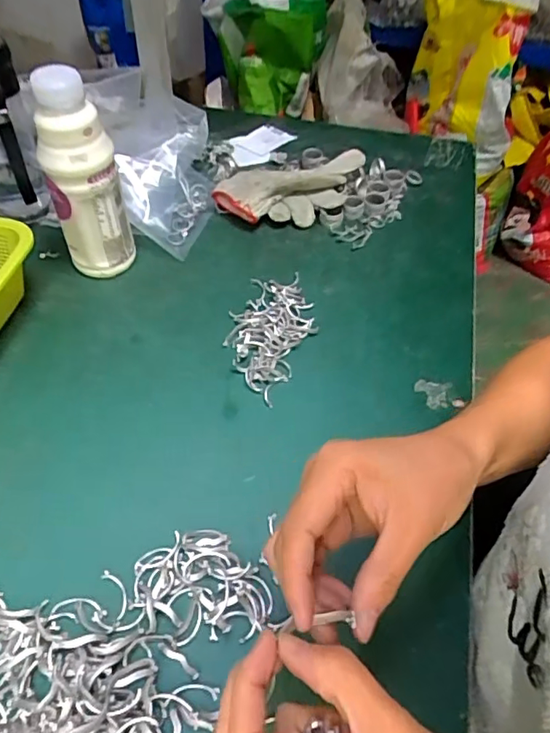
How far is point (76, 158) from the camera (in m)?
0.491
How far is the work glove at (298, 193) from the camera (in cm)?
66.3
